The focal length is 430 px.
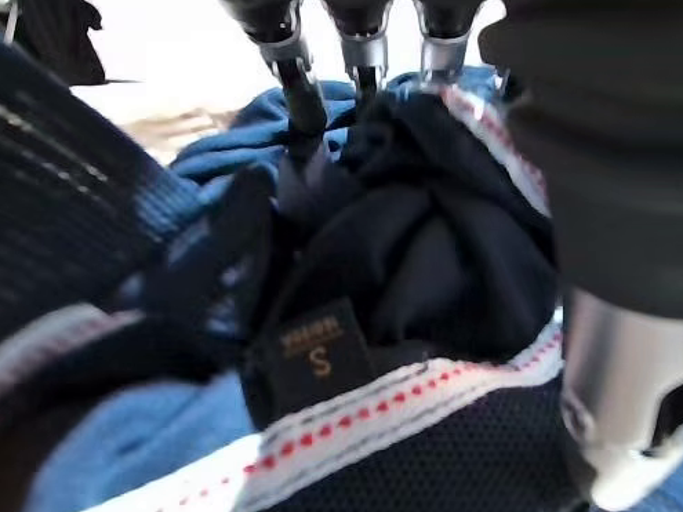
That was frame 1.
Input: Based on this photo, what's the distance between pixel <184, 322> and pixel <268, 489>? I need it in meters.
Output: 0.061
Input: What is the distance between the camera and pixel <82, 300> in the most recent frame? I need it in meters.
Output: 0.133
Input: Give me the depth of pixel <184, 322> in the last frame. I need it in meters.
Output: 0.131
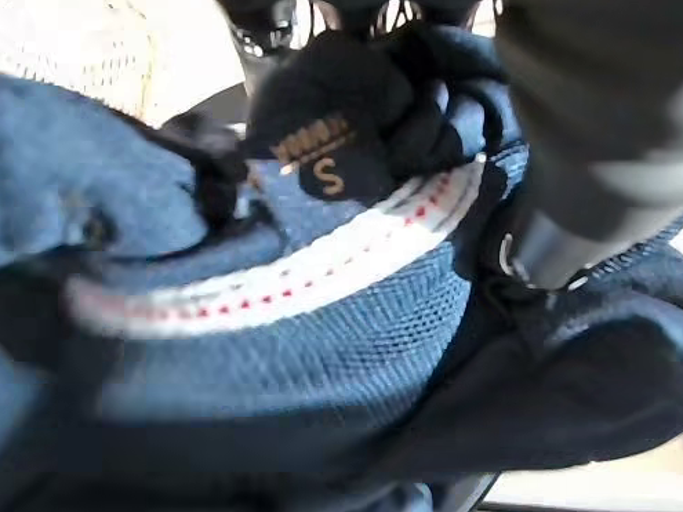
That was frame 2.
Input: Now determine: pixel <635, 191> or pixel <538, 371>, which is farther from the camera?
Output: pixel <538, 371>
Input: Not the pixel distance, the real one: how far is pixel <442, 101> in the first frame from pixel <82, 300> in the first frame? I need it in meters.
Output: 0.127
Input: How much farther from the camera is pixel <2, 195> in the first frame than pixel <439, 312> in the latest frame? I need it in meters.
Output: 0.029
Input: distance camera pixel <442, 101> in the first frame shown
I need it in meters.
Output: 0.142
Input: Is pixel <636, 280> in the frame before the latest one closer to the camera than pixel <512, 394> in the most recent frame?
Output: Yes
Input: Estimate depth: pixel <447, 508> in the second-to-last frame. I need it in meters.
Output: 0.082
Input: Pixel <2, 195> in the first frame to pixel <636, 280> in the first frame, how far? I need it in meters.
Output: 0.145
